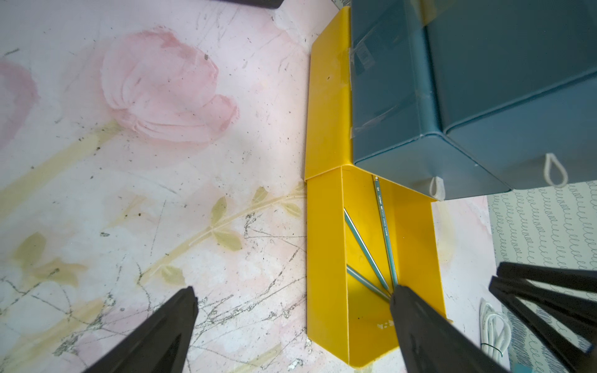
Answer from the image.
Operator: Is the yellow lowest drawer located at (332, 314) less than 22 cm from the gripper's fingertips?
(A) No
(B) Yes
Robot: (B) Yes
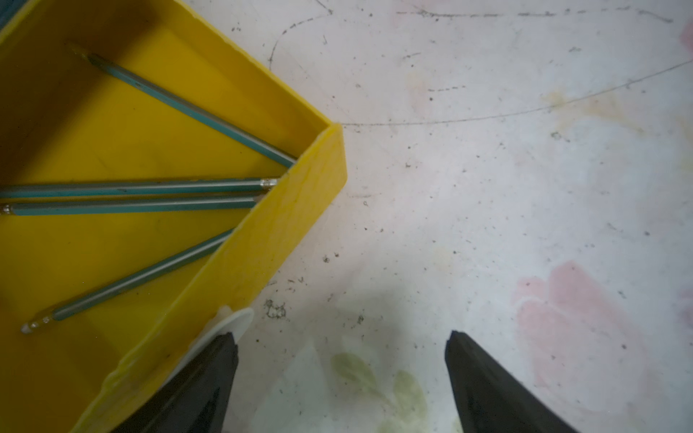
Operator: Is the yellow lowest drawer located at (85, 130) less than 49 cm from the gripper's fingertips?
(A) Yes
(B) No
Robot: (A) Yes
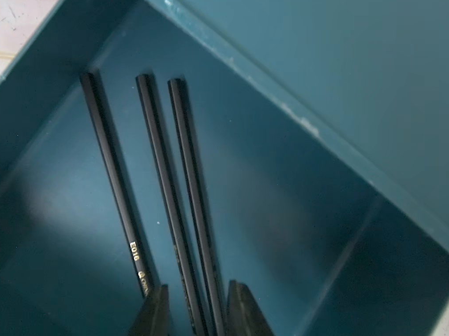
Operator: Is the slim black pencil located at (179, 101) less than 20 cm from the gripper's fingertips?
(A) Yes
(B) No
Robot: (A) Yes
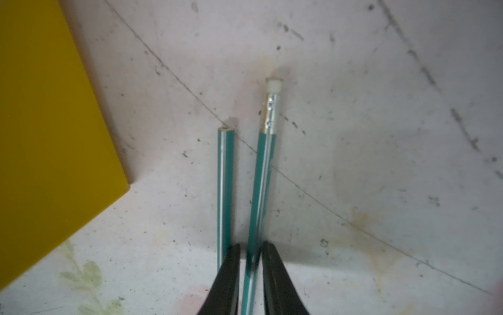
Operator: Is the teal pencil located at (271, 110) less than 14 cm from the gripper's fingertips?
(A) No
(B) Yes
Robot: (B) Yes
